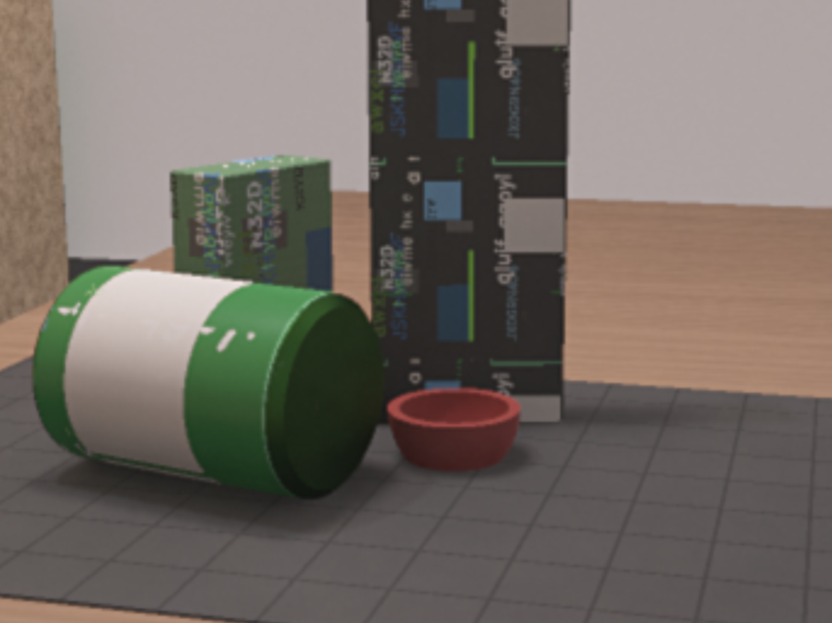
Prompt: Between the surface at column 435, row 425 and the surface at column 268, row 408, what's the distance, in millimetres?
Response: ~80 millimeters.

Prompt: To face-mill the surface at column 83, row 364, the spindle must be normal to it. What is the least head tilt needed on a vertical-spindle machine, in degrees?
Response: ~74°.

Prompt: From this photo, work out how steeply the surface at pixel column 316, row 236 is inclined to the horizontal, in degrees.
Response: ~90°.

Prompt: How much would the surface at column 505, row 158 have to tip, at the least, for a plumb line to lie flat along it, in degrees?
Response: ~0°.

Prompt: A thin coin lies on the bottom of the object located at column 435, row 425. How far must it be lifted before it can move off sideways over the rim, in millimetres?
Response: ~18 millimeters.

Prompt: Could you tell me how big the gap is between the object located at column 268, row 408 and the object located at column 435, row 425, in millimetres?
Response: ~8 millimeters.

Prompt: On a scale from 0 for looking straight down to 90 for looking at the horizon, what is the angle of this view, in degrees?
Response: ~77°.

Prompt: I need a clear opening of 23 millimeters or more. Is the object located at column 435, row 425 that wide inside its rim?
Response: Yes.

